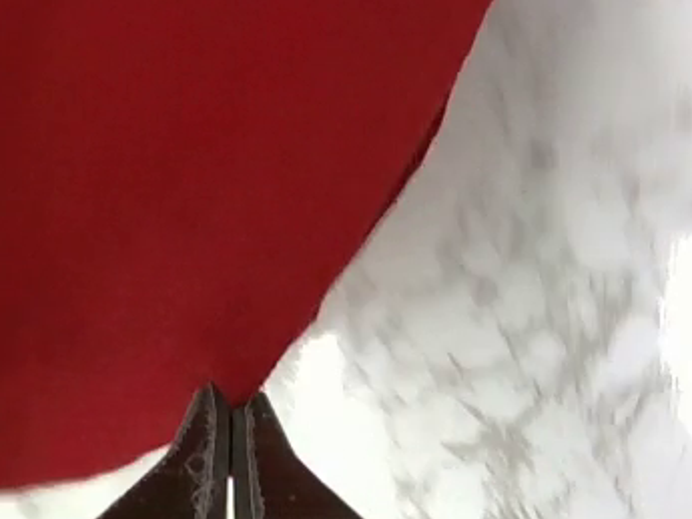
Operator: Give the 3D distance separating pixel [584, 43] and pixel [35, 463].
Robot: Roughly 30.2 cm in a straight line.
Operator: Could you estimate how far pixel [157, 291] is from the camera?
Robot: It's about 33.3 cm away.
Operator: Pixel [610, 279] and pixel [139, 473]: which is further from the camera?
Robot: The more distant is pixel [139, 473].
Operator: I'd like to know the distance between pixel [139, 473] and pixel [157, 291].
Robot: Just about 10.0 cm.
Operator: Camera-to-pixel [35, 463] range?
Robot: I'd estimate 36.2 cm.
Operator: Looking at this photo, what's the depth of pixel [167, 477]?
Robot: 9.6 cm.
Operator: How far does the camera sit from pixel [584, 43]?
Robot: About 29.7 cm.
